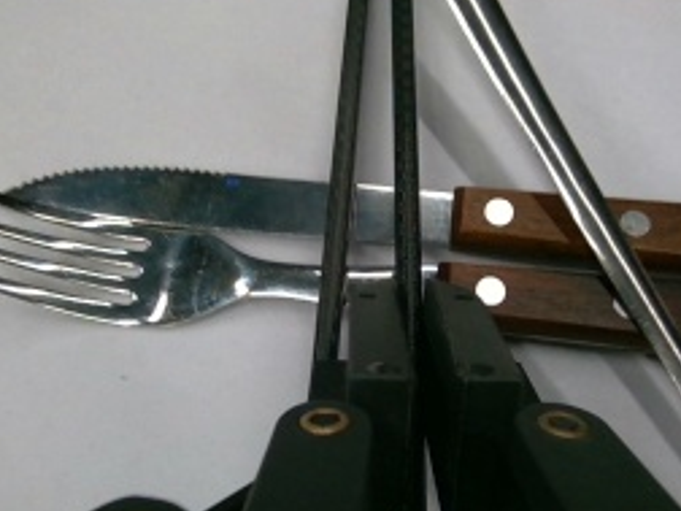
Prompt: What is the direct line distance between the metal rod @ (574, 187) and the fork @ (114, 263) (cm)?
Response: About 10.0 cm, straight-line.

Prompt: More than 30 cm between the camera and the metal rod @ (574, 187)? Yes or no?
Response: No.

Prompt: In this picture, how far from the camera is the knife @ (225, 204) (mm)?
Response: Depth: 134 mm.

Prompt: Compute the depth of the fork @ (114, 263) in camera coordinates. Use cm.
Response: I'd say 13.0 cm.

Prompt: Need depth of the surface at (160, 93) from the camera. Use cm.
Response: Close to 15.2 cm.

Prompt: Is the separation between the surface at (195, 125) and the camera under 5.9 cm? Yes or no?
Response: No.

